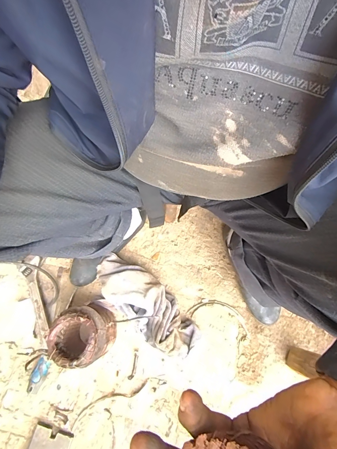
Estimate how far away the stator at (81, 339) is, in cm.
58.2
